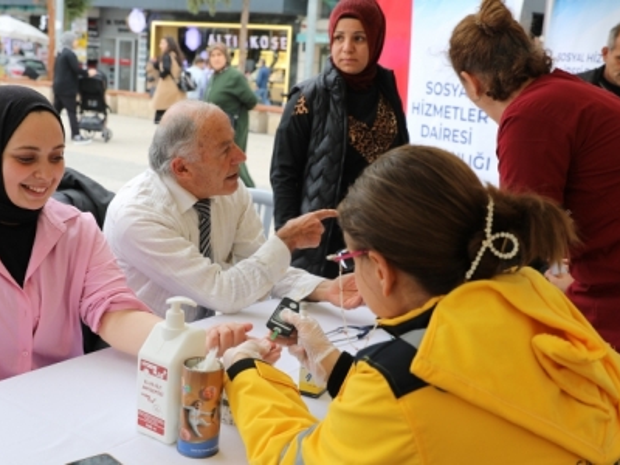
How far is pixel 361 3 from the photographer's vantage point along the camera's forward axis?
10.9 feet

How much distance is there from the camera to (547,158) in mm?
1821

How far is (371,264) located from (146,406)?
0.50 m

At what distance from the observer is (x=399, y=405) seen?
1088 millimetres

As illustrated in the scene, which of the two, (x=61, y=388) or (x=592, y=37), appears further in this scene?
(x=592, y=37)

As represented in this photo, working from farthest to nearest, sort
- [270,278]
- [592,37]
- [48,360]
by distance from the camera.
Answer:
[592,37] > [270,278] > [48,360]

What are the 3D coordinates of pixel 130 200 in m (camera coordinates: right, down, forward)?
(-0.51, -0.09, 2.35)

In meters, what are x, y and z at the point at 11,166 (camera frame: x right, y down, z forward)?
(-0.67, -0.15, 1.87)

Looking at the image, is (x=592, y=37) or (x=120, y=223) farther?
(x=592, y=37)

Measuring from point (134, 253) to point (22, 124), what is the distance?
548 mm

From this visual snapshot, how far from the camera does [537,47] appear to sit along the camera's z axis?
2.01 meters

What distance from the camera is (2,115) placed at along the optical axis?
1.86 metres

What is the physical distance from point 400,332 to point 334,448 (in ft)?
0.62

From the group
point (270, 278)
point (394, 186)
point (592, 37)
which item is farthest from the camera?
point (592, 37)

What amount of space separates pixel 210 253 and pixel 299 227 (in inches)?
12.6

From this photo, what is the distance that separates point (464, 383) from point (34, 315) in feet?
3.94

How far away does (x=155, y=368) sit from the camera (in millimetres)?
1442

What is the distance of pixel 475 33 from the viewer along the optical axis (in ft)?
6.62

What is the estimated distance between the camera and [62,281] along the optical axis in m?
1.99

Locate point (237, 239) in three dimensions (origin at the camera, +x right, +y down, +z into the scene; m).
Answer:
(-0.24, 0.02, 2.71)

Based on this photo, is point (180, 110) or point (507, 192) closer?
point (507, 192)

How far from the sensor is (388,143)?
3.32m

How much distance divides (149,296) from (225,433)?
951mm
